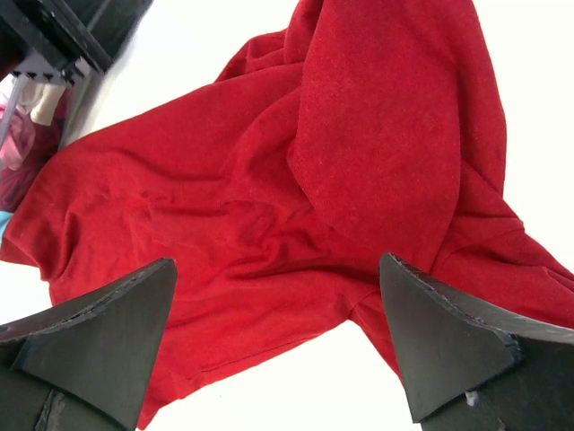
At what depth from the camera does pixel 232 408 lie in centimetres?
36.6

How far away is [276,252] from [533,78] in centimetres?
19.4

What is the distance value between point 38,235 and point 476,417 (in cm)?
41.6

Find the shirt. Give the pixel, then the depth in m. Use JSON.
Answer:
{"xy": [314, 179], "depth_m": 0.225}

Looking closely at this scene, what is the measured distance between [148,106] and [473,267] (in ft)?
1.01

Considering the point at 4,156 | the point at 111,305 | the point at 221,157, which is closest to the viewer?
the point at 111,305

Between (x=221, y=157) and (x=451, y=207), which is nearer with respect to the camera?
(x=451, y=207)

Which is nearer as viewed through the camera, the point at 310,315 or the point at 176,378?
the point at 310,315

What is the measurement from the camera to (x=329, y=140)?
8.27 inches

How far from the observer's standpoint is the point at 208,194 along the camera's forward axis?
0.26m

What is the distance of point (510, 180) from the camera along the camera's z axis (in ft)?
0.69

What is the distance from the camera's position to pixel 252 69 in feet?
0.78

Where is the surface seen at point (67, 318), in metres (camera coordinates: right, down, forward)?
(-0.053, 0.024, 0.084)

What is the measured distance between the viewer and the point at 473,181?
213 millimetres

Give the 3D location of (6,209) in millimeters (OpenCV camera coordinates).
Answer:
(-288, -9, 358)

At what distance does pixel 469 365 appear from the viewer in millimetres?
76

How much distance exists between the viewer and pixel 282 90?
22.4 cm

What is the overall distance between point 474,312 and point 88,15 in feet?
0.80
